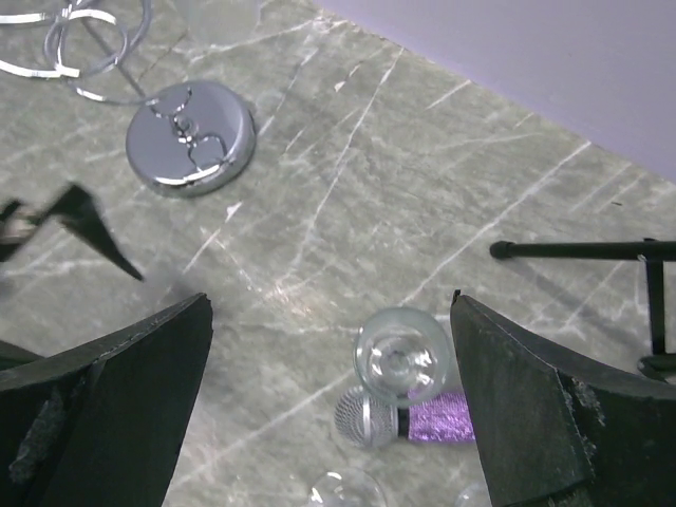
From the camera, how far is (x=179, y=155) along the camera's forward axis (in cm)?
45.7

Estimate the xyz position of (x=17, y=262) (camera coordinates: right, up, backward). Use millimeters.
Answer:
(-360, -13, -451)

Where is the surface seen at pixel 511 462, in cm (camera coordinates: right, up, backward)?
(3.8, -4.9, -9.5)

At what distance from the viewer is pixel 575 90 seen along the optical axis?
0.421 m

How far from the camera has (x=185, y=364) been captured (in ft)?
0.407

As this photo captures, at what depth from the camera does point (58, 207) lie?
25.1 centimetres

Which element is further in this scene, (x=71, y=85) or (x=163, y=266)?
(x=71, y=85)

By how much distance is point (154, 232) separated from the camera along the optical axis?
17.75 inches

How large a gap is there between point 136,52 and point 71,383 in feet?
1.922

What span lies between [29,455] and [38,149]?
1.843ft

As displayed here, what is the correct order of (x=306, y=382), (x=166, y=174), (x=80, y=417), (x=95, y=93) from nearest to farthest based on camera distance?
(x=80, y=417) < (x=306, y=382) < (x=166, y=174) < (x=95, y=93)

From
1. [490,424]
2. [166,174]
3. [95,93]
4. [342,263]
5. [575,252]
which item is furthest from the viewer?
[95,93]

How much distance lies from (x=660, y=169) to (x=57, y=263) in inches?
25.53

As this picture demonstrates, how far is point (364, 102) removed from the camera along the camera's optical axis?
0.486 m

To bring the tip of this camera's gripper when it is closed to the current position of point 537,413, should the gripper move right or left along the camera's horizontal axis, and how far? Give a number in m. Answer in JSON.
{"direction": "right", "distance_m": 0.043}

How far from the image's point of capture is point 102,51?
54.1 centimetres

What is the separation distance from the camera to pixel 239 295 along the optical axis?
42.2 centimetres

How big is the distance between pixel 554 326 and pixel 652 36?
0.855 feet

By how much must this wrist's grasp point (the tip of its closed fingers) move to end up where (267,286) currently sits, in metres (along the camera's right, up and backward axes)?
(-0.074, -0.018, -0.273)

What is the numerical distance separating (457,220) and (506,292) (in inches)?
3.42

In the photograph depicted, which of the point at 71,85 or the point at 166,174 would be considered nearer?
the point at 166,174

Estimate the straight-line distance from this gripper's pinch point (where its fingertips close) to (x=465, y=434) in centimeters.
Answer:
24.4

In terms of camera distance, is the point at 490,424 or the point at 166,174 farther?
the point at 166,174

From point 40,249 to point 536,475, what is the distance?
20.85 inches

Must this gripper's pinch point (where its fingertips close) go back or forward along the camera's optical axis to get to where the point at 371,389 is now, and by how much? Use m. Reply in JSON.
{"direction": "forward", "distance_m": 0.140}

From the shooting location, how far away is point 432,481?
0.356 m

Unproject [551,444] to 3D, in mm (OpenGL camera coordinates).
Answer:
(38, -36, -76)
